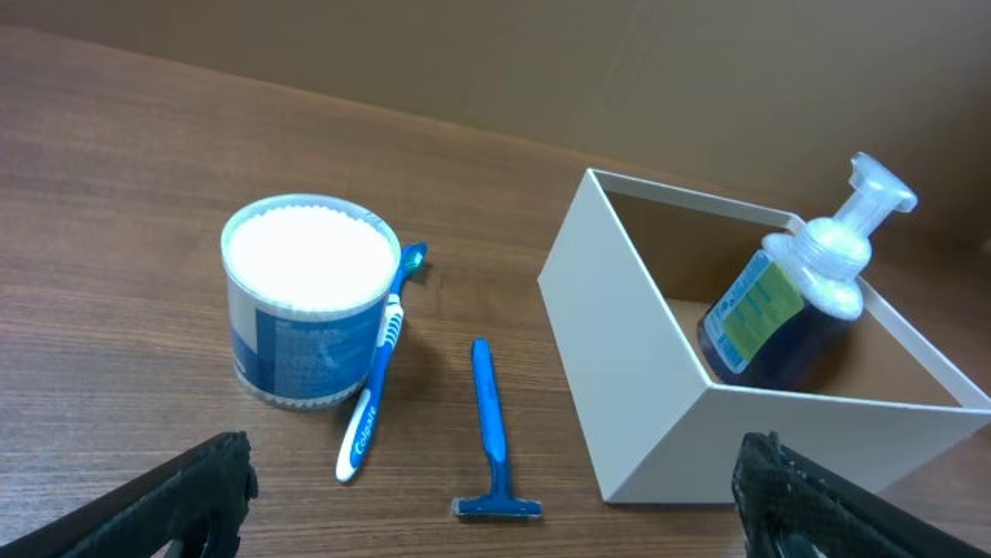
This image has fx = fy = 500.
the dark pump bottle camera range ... 31.7 cm
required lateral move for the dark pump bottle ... right
